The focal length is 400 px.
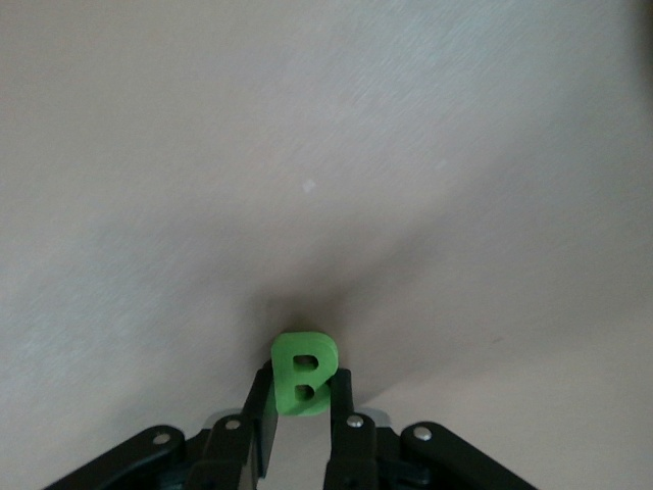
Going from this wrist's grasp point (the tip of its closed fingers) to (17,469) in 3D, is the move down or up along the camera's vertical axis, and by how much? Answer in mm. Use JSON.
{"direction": "down", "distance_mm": 35}

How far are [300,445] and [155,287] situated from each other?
3.53 inches

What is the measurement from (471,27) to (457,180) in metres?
0.054

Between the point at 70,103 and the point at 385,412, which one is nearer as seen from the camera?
the point at 70,103

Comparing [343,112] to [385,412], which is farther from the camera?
[385,412]

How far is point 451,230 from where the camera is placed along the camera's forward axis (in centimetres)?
15.3

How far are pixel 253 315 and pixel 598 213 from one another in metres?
0.141

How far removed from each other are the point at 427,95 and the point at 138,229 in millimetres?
119

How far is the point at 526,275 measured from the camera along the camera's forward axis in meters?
0.156

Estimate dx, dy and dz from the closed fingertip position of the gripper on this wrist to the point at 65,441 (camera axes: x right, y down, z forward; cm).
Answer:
(-10.1, 2.3, 0.2)

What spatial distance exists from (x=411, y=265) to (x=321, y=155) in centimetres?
5.5

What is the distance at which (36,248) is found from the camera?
0.151m

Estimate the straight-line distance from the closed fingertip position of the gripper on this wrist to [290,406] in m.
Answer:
0.013

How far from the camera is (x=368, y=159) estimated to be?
14.7cm

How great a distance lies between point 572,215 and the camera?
0.153 m

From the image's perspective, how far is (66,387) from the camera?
16.1 cm

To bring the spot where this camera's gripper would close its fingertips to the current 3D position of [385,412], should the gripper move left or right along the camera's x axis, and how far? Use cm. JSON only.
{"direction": "right", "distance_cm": 3.5}

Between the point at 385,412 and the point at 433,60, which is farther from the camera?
the point at 385,412

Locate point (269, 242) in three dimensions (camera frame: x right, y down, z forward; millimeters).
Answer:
(-23, -2, 152)

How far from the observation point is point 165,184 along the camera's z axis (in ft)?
0.484

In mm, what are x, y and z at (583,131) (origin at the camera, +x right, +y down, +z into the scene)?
(96, -43, 147)

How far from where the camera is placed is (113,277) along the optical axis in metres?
0.153

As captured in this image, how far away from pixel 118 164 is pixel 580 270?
18.3cm

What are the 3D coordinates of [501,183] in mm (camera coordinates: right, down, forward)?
(66, -24, 150)

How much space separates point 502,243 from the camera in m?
0.154
